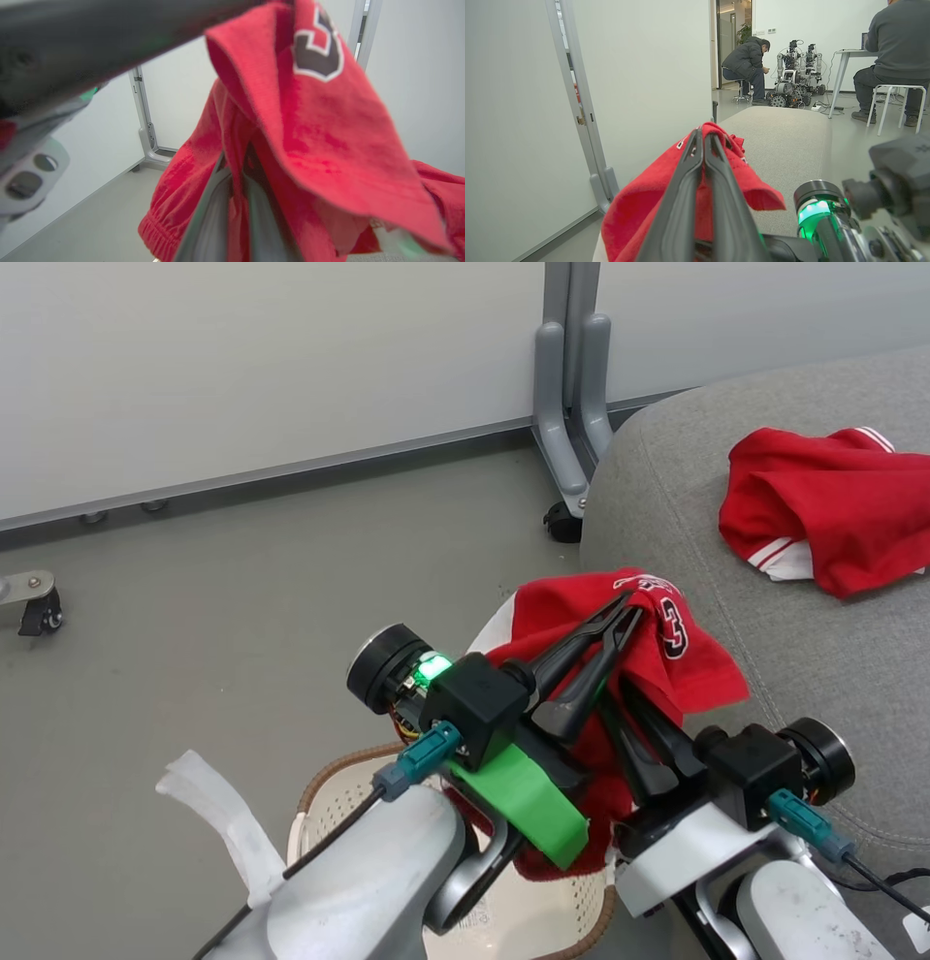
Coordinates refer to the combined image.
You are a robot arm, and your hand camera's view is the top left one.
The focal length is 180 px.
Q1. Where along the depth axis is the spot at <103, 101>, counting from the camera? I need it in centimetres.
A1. 73.1 cm.

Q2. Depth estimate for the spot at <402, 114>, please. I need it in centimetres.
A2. 67.2 cm.

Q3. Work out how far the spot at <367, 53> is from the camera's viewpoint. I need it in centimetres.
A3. 64.0 cm.

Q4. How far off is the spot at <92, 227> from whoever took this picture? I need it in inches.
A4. 27.2 in.

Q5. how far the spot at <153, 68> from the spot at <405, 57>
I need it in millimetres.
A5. 1082 mm.

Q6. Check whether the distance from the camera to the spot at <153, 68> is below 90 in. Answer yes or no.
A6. Yes.

